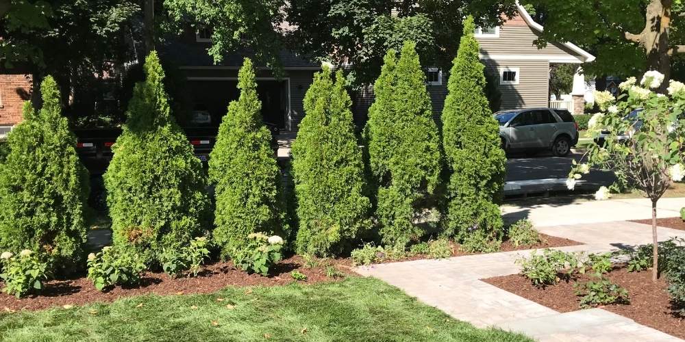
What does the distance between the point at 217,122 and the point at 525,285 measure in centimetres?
1554

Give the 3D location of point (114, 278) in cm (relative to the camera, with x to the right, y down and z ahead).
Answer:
(-234, 111, 595)

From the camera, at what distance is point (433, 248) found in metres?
7.70

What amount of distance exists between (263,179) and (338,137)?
1.10 meters

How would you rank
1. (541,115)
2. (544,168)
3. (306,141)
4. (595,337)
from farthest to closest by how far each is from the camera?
(541,115) > (544,168) > (306,141) > (595,337)

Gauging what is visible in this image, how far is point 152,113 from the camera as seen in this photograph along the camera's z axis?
677 centimetres

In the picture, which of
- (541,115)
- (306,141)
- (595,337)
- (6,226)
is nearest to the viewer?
(595,337)

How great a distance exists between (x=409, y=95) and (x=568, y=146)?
16.5 meters

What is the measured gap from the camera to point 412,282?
6.50 metres

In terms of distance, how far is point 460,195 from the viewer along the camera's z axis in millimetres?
7961

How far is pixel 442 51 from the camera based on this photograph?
17.7 m

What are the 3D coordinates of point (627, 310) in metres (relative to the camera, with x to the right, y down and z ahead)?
(2.67, 1.30, 5.41)

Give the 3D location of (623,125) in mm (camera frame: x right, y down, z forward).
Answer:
(2778, -450, 5723)

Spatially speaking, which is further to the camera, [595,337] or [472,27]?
[472,27]

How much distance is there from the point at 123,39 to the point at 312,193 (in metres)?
13.2

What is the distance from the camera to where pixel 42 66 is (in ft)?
35.5

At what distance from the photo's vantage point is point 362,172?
752 centimetres

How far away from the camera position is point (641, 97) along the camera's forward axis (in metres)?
5.67

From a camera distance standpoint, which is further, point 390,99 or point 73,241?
point 390,99

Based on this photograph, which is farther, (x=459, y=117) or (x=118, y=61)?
(x=118, y=61)

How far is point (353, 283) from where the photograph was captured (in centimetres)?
638

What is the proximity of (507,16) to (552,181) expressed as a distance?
20.6 ft

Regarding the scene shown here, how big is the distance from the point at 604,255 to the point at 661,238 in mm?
3147
